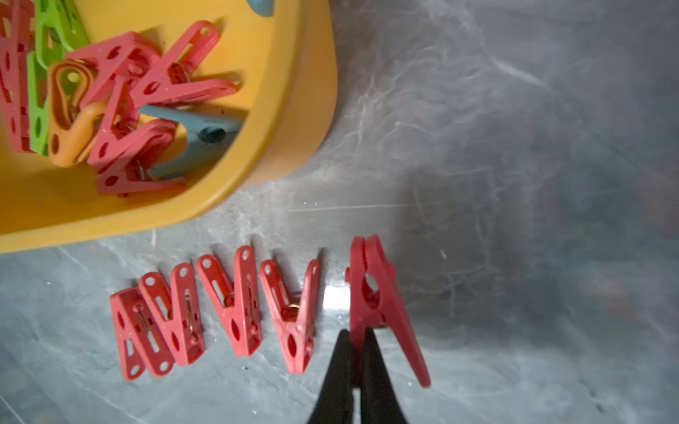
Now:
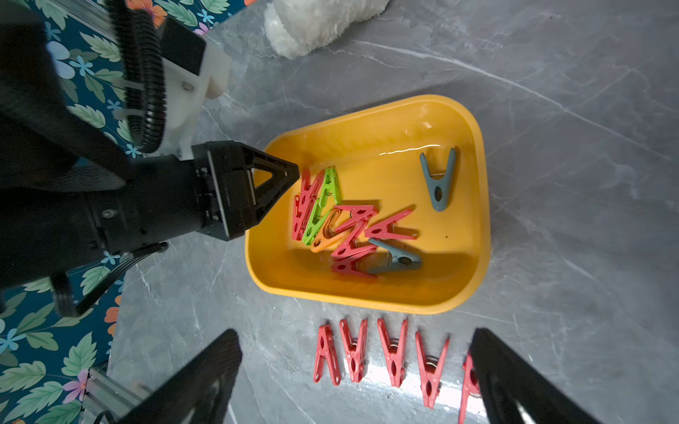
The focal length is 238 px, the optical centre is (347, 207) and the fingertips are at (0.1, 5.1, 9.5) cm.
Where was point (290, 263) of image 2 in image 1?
[38, 198]
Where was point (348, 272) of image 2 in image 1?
[127, 189]
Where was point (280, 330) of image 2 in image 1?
[69, 316]
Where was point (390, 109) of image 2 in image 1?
out of view
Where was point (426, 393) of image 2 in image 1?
[289, 352]
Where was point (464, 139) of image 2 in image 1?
out of view
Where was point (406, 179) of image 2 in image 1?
out of view
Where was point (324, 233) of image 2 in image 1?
[60, 120]
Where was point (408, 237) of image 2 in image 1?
[216, 88]
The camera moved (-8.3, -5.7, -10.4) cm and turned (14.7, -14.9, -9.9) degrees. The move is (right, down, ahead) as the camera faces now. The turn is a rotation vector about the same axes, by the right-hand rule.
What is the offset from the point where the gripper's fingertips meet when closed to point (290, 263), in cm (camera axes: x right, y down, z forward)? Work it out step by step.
Same point in image 1: (38, 198)
Lens distortion: small
Without the rotation = (38, 198) rotated by (-14.7, 14.9, 9.9) degrees = (164, 218)
Parallax in x = 164 - 290 = -126 px
Pixels from centre = 164 - 347 = -183 px
Depth = (focal length * move right - pixels from centre * move ahead) / parallax = (238 * (-8.3) - (-183) * (-10.4)) / (-126) = (-1975.4 - 1903.2) / (-126) = -3878.6 / (-126) = 30.8 cm
Right of the camera ≈ -7.3 cm
Down from the camera ≈ 6.8 cm
Offset = (right, down, depth) - fingertips = (-7.3, 6.8, 30.8) - (0.1, 5.1, 9.5) = (-7.4, 1.7, 21.3) cm
Is that point where the fingertips would close? no
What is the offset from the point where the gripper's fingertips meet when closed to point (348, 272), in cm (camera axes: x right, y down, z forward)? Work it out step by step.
Same point in image 1: (127, 189)
Lens distortion: small
Without the rotation = (127, 189) rotated by (-14.7, 14.9, 9.9) degrees = (222, 222)
Parallax in x = 222 - 348 = -126 px
Pixels from centre = 222 - 347 = -125 px
Depth = (focal length * move right - pixels from centre * move ahead) / parallax = (238 * (-8.3) - (-125) * (-10.4)) / (-126) = (-1975.4 - 1300) / (-126) = -3275.4 / (-126) = 26.0 cm
Right of the camera ≈ 0.1 cm
Down from the camera ≈ 6.7 cm
Offset = (right, down, depth) - fingertips = (0.1, 6.7, 26.0) - (0.1, 5.1, 9.5) = (0.0, 1.6, 16.5) cm
Is that point where the fingertips would close? no
